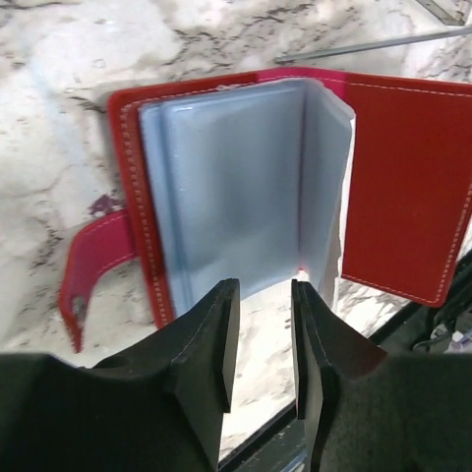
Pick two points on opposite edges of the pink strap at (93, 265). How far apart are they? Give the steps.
True size ≈ 4.3 cm
Endpoints: (63, 318), (126, 210)
Size in pixels = √((126 − 63)² + (318 − 210)²) = 125 px
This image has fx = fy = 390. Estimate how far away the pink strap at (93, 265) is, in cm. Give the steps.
Distance = focal length × true size ÷ size in pixels = 390 × 4.3 ÷ 125 = 13.4 cm
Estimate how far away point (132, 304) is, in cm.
16.3
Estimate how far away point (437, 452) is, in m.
0.029
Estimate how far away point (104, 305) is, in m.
0.155
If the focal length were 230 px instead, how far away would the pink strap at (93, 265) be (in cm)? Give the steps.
Distance = focal length × true size ÷ size in pixels = 230 × 4.3 ÷ 125 = 7.9 cm
